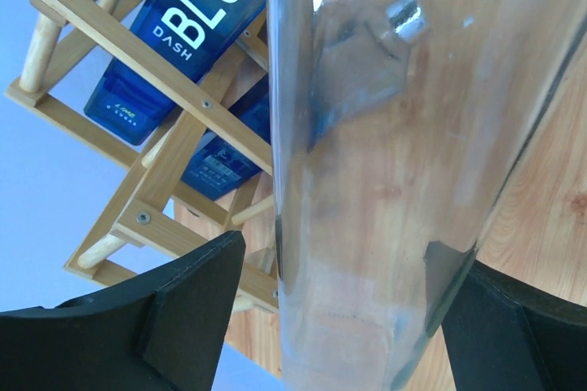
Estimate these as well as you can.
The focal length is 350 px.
Which side edge of the image, right or left, would the rack located at (133, 223) reach first if pushed sideways along the shortest route out?
a: right b: left
b: left
Would a sideways shift to the camera's right take the gripper toward or away from the blue-labelled bottle located at (219, 170)?
a: away from b: toward
a: away from
On a round trip from its current spot to the blue-labelled bottle located at (219, 170) and back, does the gripper's return leg head left in the camera view?
a: no b: yes
a: no
